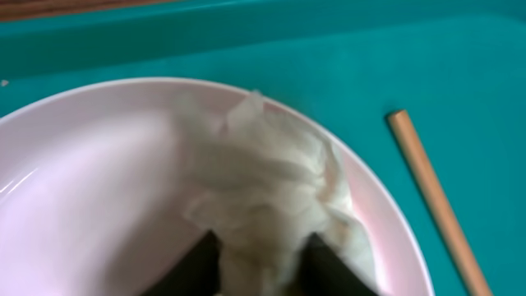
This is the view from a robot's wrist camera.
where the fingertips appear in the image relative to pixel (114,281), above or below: Above.
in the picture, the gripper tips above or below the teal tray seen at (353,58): Below.
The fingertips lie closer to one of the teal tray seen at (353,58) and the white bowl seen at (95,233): the white bowl.
